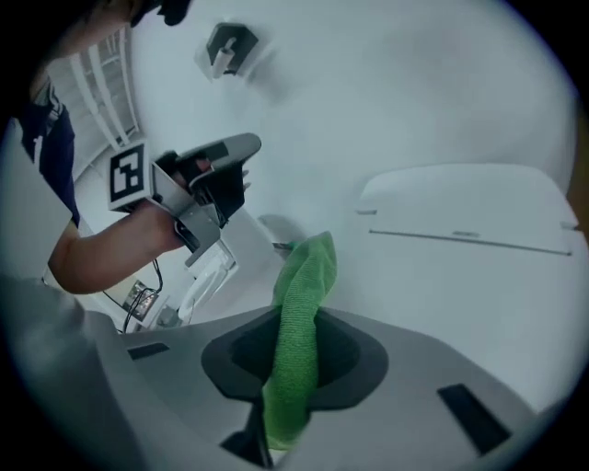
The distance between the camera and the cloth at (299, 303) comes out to 9.5cm.
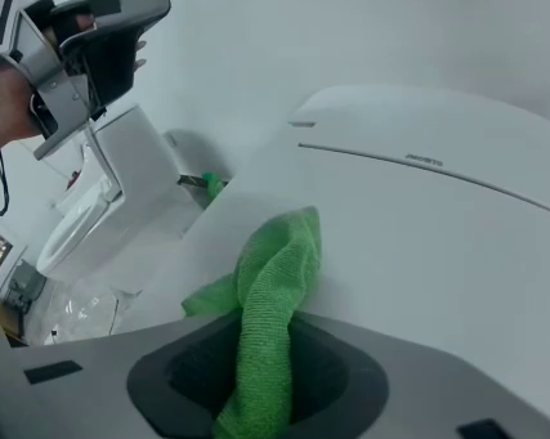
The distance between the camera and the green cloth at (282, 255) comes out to 10.8cm.
